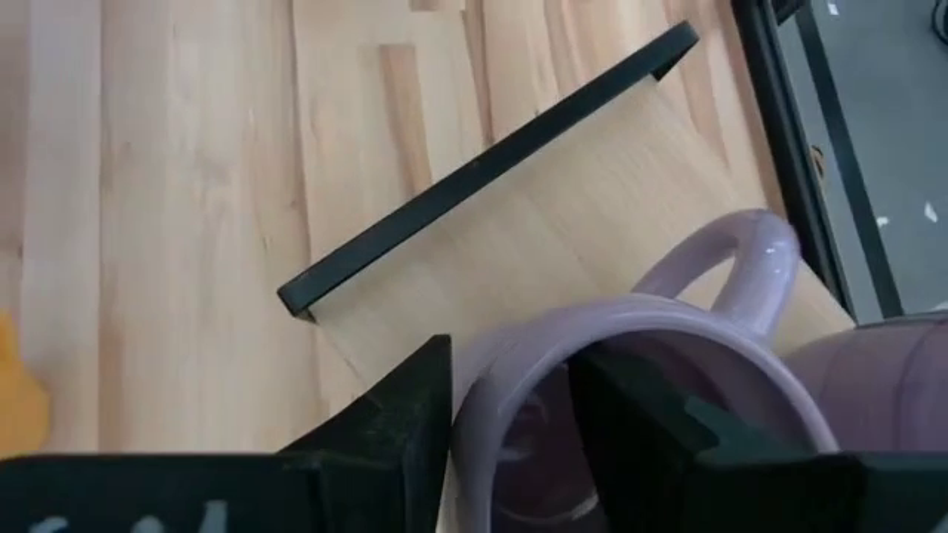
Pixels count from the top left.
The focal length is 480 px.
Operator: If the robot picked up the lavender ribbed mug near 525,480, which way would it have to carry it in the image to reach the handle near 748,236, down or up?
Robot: up
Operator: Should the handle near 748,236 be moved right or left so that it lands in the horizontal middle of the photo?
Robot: left
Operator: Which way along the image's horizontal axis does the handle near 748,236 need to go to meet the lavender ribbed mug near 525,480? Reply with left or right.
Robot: left
